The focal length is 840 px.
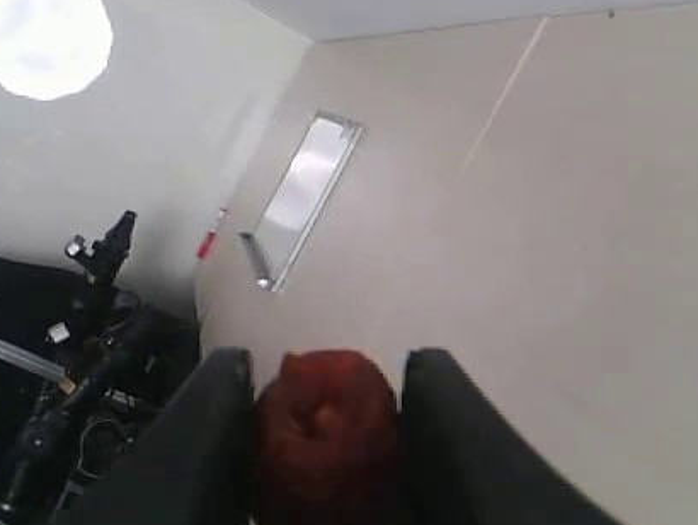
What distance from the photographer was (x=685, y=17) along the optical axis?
0.616 meters

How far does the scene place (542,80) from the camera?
78.9cm

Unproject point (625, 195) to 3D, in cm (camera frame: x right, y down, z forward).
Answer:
(19.1, -4.7, 58.7)

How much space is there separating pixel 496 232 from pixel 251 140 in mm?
1471

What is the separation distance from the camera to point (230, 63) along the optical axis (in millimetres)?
2053

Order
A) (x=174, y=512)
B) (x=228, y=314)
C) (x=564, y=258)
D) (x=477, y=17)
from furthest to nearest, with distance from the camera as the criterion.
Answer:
(x=228, y=314)
(x=477, y=17)
(x=564, y=258)
(x=174, y=512)

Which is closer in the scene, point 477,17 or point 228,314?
point 477,17

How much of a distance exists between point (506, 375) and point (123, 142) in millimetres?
1630

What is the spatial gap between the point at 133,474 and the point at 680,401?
428 mm

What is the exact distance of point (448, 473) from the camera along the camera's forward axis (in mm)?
92

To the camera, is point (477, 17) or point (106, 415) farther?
point (106, 415)

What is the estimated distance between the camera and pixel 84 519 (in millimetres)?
77

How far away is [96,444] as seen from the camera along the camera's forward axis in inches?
47.05

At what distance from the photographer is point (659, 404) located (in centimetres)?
47.4

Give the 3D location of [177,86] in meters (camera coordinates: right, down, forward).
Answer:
(-0.425, -0.437, 2.043)

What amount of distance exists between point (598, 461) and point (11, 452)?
95.0 centimetres

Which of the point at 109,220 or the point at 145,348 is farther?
the point at 109,220

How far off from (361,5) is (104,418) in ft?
2.401

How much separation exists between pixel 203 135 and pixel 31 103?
41.6 cm

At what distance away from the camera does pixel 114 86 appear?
79.12 inches

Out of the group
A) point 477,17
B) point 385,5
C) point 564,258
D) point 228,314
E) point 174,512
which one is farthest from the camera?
point 228,314

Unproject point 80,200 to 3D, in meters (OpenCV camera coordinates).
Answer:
(-0.671, -0.155, 2.082)

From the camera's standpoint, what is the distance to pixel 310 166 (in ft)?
4.897
